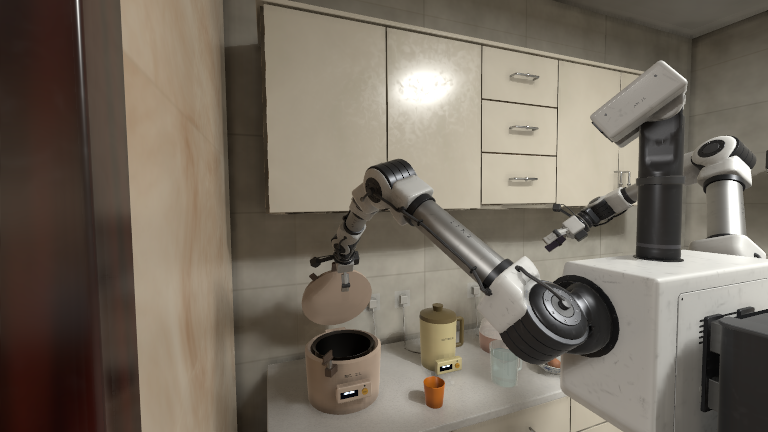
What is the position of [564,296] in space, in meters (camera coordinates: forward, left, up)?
(0.473, -0.269, -0.120)

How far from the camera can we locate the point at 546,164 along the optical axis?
1367 millimetres

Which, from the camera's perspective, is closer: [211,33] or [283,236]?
[211,33]

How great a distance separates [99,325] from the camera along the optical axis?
0.771 feet

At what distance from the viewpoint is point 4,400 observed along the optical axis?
0.708 feet

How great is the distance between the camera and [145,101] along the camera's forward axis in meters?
0.384

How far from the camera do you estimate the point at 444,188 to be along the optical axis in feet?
3.930

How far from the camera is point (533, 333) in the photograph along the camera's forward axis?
45.2 cm

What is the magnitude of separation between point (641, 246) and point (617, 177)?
1.197 metres

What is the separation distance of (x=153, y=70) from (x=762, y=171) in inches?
115.02

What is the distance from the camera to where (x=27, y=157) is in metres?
0.214

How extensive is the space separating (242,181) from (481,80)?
1011mm

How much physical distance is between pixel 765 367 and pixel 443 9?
5.319 feet

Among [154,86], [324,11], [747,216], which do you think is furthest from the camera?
[747,216]

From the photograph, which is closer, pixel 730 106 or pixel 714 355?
pixel 714 355

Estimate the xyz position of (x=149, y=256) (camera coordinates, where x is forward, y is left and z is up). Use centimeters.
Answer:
(38.2, 28.3, -4.9)

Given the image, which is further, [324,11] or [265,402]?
[265,402]

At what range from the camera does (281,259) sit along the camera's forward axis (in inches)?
51.00

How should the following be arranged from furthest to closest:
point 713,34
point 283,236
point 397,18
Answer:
point 713,34
point 397,18
point 283,236

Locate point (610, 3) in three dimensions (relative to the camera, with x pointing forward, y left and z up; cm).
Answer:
(175.8, -125.5, 117.7)

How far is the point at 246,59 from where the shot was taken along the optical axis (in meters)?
1.219

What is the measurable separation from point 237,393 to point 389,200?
1133 mm

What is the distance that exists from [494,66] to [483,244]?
988 mm
